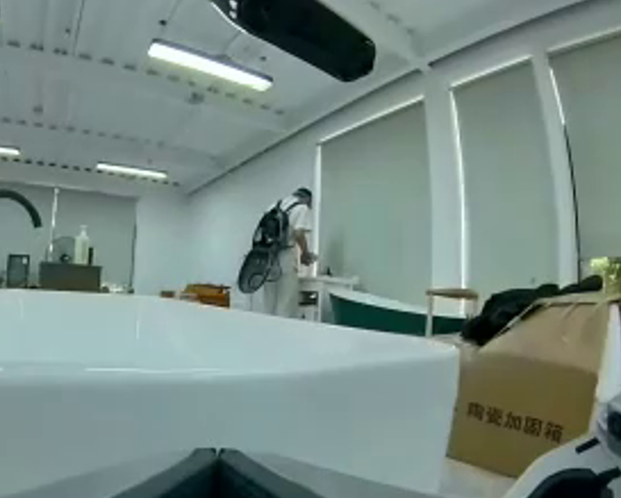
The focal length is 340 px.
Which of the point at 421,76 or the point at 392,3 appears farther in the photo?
the point at 421,76

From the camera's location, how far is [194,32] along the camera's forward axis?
276.2 cm

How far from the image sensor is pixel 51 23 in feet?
7.303

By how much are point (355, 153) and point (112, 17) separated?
9.350 feet

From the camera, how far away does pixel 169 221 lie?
5.470 metres

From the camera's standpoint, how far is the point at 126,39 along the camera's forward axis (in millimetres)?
2679

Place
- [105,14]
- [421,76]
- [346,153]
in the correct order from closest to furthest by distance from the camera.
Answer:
[105,14] < [421,76] < [346,153]

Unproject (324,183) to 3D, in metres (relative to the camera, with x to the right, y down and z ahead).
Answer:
(0.181, -0.816, 4.343)

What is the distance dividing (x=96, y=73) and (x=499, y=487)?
427.3 centimetres

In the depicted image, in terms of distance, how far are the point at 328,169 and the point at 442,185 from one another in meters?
1.559

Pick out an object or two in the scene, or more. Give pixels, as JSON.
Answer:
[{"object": "brown cardboard box", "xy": [540, 385]}]

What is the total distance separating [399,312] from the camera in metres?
2.447

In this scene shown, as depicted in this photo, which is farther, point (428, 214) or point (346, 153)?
point (346, 153)

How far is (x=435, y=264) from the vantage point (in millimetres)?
3113

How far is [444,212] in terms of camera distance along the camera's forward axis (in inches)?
122.27

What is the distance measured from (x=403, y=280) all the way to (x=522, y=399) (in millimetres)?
2295

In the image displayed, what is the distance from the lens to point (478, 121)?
301.6cm

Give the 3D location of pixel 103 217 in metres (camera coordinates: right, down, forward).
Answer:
(-3.534, -0.622, 5.240)
